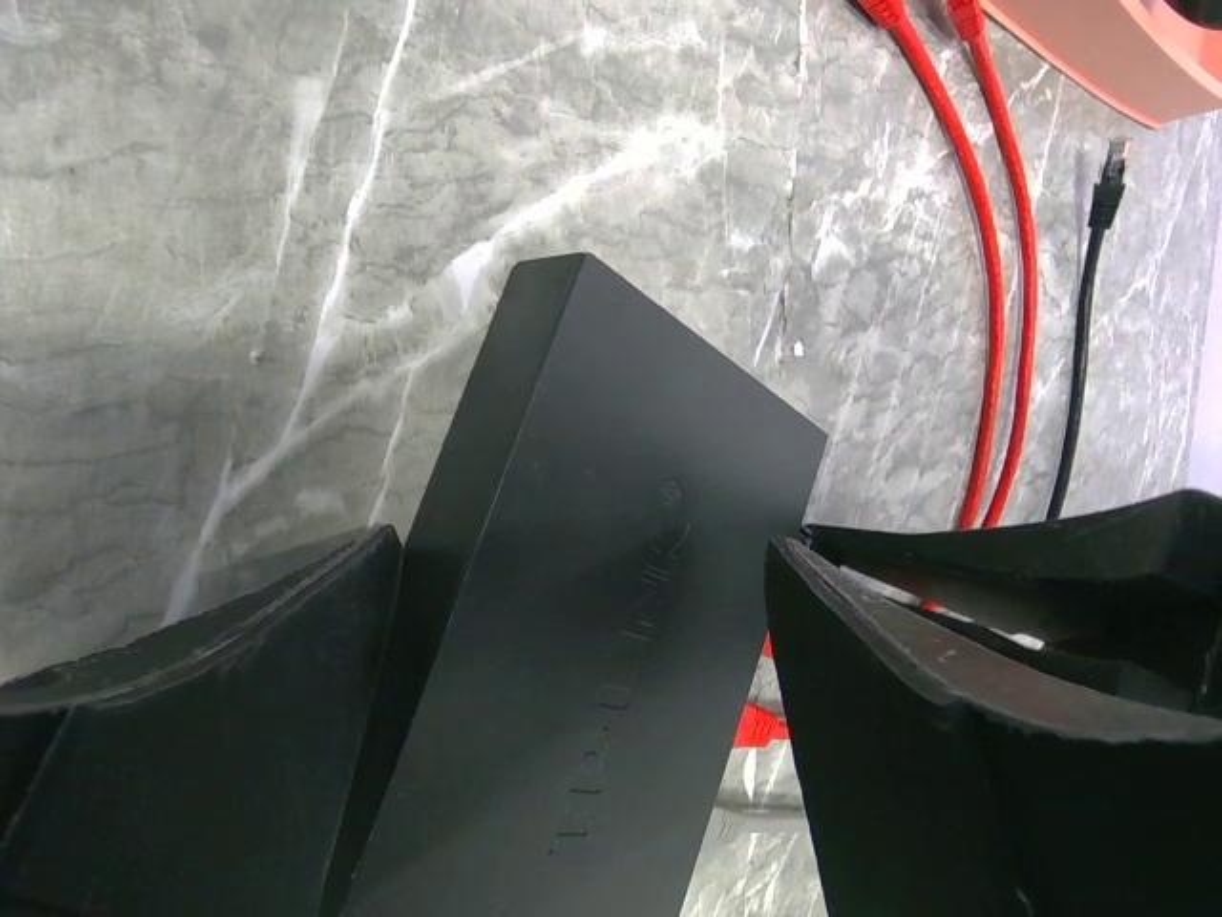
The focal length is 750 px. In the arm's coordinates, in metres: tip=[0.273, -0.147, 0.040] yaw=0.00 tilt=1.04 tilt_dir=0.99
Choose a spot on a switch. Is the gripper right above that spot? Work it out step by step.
Switch: pixel (592, 631)
Going straight down, the gripper lands at: (578, 552)
Offset right in the picture ≈ 0.005 m
Offset up in the picture ≈ -0.018 m
Picture right, in the arm's axes = (cos(yaw), sin(yaw)) = (cos(0.00), sin(0.00)) = (1.000, 0.000)
Picture up, in the arm's axes = (-sin(yaw), cos(yaw)) = (0.000, 1.000)
Move = offset right · picture right + offset up · picture up = 0.005 · (1.000, 0.000) + (-0.018) · (0.000, 1.000) = (0.005, -0.018) m
Goal = tip + move = (0.273, -0.147) + (0.005, -0.018) = (0.278, -0.165) m
Distance to move = √(0.005² + (-0.018)²) = 0.019 m
Lined up (within 0.02 m)? 0.019 < 0.02, so yes
